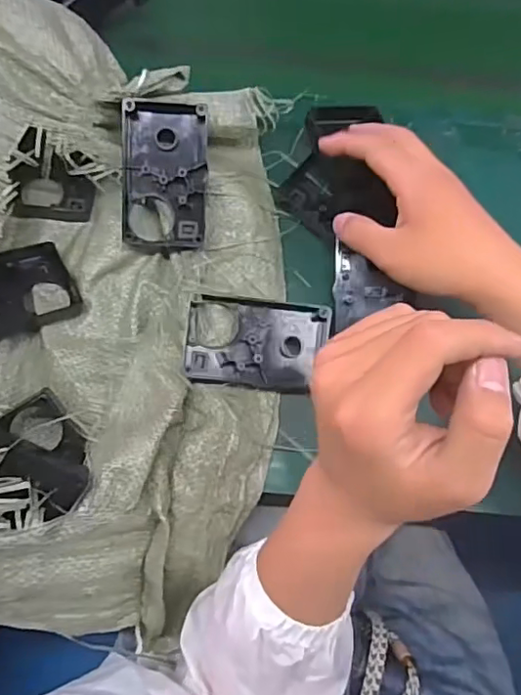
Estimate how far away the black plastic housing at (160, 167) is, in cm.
42.1
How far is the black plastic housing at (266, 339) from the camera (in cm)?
40.1
